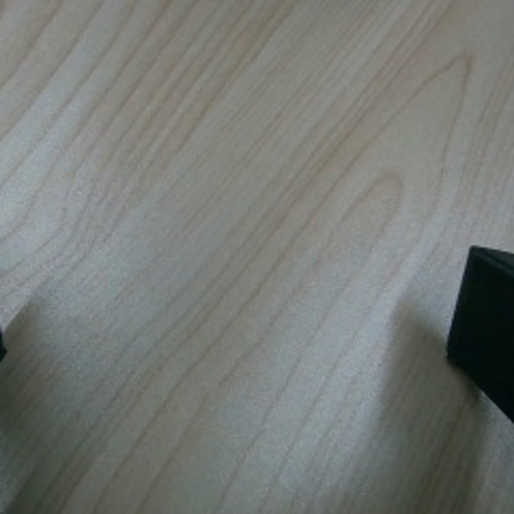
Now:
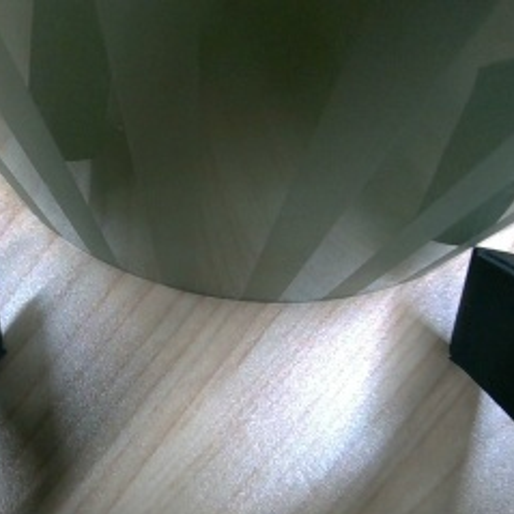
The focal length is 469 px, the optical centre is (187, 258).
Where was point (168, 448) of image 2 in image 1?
[214, 112]
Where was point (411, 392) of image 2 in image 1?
[375, 63]
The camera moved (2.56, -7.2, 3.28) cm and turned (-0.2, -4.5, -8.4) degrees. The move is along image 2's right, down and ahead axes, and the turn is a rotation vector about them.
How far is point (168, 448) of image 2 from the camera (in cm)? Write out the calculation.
Match in image 1: (214, 112)
Lens distortion: small
Without the rotation = (214, 112) rotated by (0.2, 4.5, 8.4) degrees = (273, 117)
Parallax in y = 117 − 448 = -331 px
Pixels from centre = 117 − 258 = -141 px
Depth = (focal length × move down − pixels from centre × move ahead) / parallax = (469 × (-7.2) − (-141) × 3.28) / (-331) = (-3376.8 − (-462.48)) / (-331) = -2914.32 / (-331) = 8.8 cm
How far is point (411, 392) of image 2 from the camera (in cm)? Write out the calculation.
Match in image 1: (375, 63)
Lens distortion: small
Without the rotation = (375, 63) rotated by (0.2, 4.5, 8.4) degrees = (448, 87)
Parallax in y = 87 − 392 = -305 px
Pixels from centre = 87 − 258 = -171 px
Depth = (focal length × move down − pixels from centre × move ahead) / parallax = (469 × (-7.2) − (-171) × 3.28) / (-305) = (-3376.8 − (-560.88)) / (-305) = -2815.92 / (-305) = 9.2 cm
